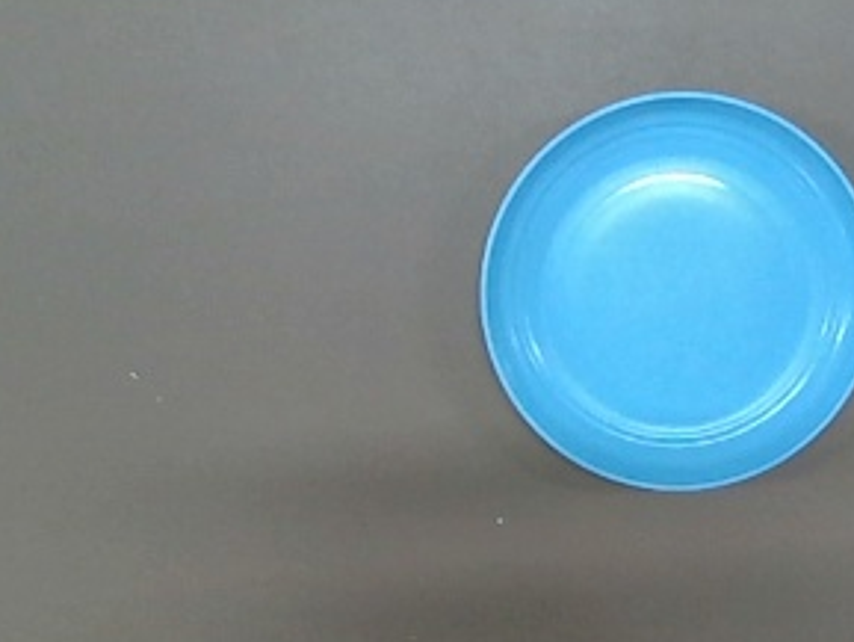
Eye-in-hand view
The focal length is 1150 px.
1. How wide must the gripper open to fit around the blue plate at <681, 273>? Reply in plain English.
Something like 19.6cm.
